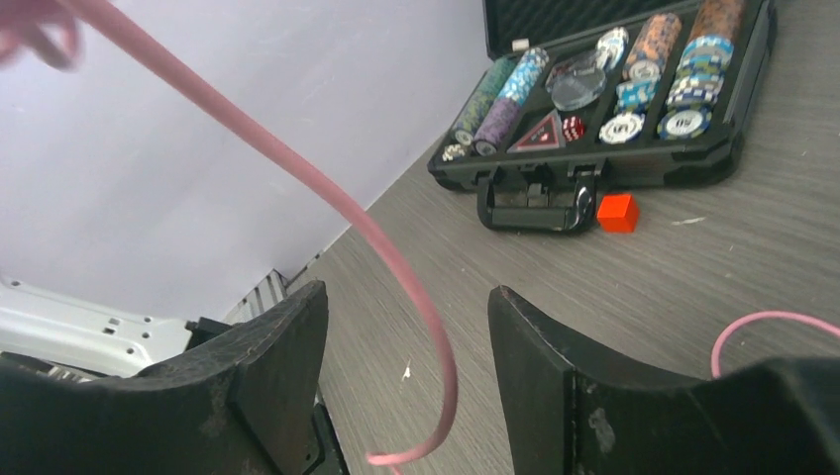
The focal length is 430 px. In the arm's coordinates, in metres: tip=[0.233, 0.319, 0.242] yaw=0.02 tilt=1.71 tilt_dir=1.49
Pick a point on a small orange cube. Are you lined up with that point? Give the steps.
Small orange cube: at (619, 208)
Going straight down, the gripper lands: below the picture
Error right in the picture ≈ 0.092 m
Error up in the picture ≈ 0.202 m
Picture right, in the arm's axes = (cos(yaw), sin(yaw)) = (cos(0.02), sin(0.02)) = (1.000, 0.020)
Picture up, in the arm's axes = (-sin(yaw), cos(yaw)) = (-0.020, 1.000)
Move = error right * picture right + error up * picture up = 0.092 * (1.000, 0.020) + 0.202 * (-0.020, 1.000) = (0.088, 0.204) m
New position = tip + move = (0.233, 0.319) + (0.088, 0.204) = (0.321, 0.523) m
Distance to move = sqrt(0.088^2 + 0.204^2) = 0.222 m
Lined up (within 0.02 m)? 0.222 >= 0.02, so no
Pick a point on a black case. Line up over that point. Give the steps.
Black case: at (590, 167)
Going straight down, the gripper lands: below the picture
Error right in the picture ≈ 0.087 m
Error up in the picture ≈ 0.244 m
Picture right, in the arm's axes = (cos(yaw), sin(yaw)) = (cos(0.02), sin(0.02)) = (1.000, 0.020)
Picture up, in the arm's axes = (-sin(yaw), cos(yaw)) = (-0.020, 1.000)
Move = error right * picture right + error up * picture up = 0.087 * (1.000, 0.020) + 0.244 * (-0.020, 1.000) = (0.082, 0.246) m
New position = tip + move = (0.233, 0.319) + (0.082, 0.246) = (0.315, 0.565) m
Distance to move = sqrt(0.082^2 + 0.246^2) = 0.259 m
Lined up to begin with (within 0.02 m)? 0.259 >= 0.02, so no
